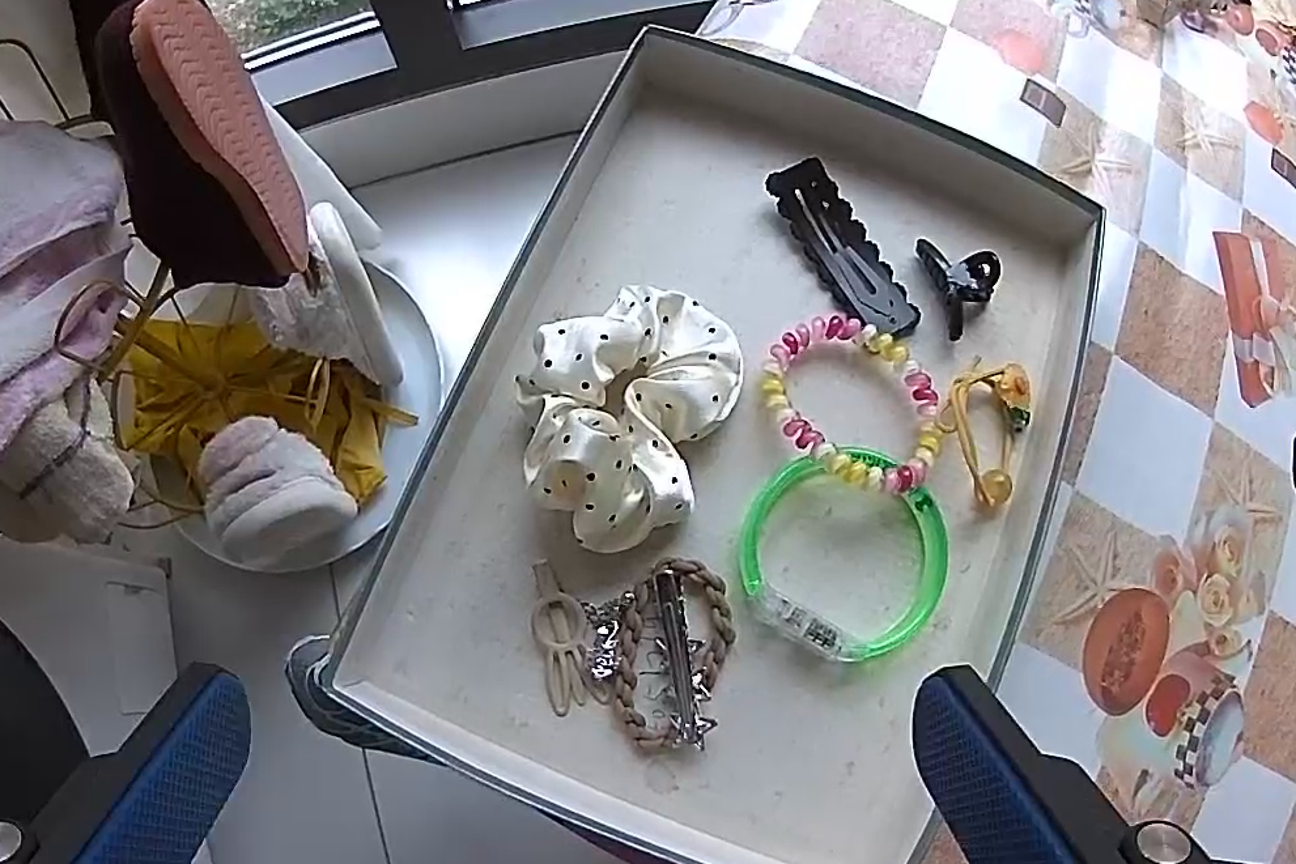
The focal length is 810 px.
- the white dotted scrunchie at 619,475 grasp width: 6.3cm.
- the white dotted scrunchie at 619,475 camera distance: 25.2cm.
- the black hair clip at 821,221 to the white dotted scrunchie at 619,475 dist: 14.3cm.
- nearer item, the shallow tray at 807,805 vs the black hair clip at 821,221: The shallow tray.
